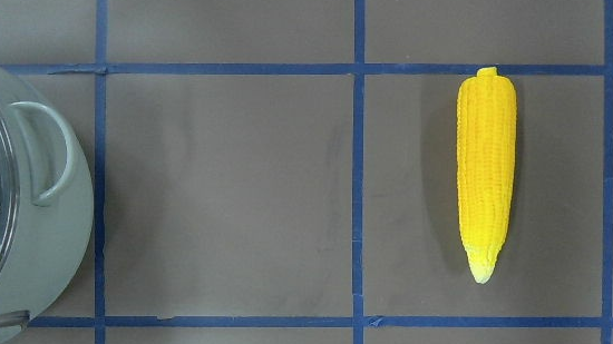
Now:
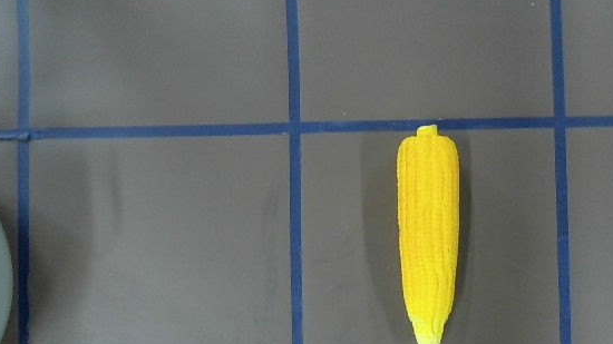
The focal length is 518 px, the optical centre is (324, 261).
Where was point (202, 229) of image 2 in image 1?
[270, 163]
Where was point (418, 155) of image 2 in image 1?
[480, 93]
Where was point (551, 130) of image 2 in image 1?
[601, 78]
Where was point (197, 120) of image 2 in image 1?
[267, 59]
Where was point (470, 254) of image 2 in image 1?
[521, 192]
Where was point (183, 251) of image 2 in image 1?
[251, 182]
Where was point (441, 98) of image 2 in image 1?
[499, 43]
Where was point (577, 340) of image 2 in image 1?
out of view
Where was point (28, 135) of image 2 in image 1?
[105, 69]
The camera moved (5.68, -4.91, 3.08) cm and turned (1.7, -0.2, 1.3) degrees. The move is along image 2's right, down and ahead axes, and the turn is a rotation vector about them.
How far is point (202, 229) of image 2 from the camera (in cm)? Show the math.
Match in image 1: (270, 163)
Lens distortion: small
Without the rotation = (270, 163) rotated by (-1.7, 0.2, -1.3) degrees = (270, 180)
Parallax in x = 270 - 202 = 68 px
Pixels from centre = 270 - 324 = -54 px
Depth = (focal length · move right - pixels from centre · move ahead) / parallax = (518 · 5.68 - (-54) · 3.08) / 68 = (2942.24 - (-166.32)) / 68 = 3108.56 / 68 = 45.7 cm
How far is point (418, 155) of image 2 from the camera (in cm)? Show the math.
Match in image 1: (480, 93)
Lens distortion: small
Without the rotation = (480, 93) rotated by (-1.7, 0.2, -1.3) degrees = (477, 106)
Parallax in x = 477 - 418 = 59 px
Pixels from centre = 477 - 324 = 153 px
Depth = (focal length · move right - pixels from centre · move ahead) / parallax = (518 · 5.68 - 153 · 3.08) / 59 = (2942.24 - 471.24) / 59 = 2471 / 59 = 41.9 cm
